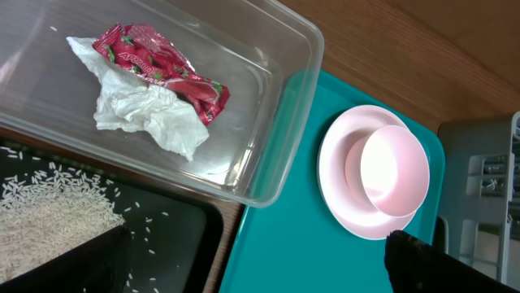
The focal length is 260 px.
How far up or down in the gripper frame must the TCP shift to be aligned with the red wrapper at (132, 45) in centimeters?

4.9 cm up.

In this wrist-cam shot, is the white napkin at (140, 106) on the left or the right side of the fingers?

Left.

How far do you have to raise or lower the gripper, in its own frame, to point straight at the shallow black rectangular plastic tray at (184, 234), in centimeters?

14.3 cm down.

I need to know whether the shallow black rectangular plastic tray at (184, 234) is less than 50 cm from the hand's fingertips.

Yep.

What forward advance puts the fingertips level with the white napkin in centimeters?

17.7 cm.

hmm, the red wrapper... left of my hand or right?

Left.

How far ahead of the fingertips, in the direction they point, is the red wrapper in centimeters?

19.8 cm.

